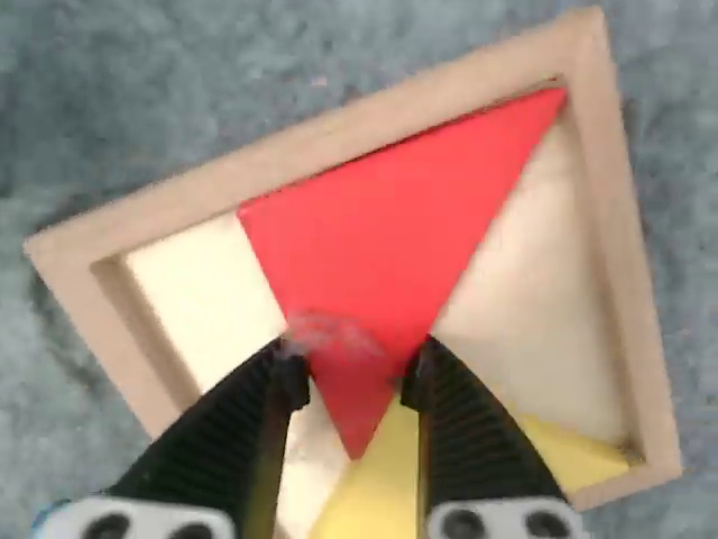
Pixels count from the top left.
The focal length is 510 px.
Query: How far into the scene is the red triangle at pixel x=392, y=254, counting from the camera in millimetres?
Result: 113 millimeters.
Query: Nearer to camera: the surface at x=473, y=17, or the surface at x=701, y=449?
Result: The surface at x=473, y=17.
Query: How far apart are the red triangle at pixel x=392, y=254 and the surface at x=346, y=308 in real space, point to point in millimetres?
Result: 16 millimeters.
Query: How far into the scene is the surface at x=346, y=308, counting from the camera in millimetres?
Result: 117 millimeters.
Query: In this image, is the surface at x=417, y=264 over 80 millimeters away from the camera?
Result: Yes.
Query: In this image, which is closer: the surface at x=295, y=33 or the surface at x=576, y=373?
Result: The surface at x=295, y=33.
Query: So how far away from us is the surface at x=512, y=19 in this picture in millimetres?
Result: 105 millimeters.
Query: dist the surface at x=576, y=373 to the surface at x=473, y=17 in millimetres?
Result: 90 millimeters.
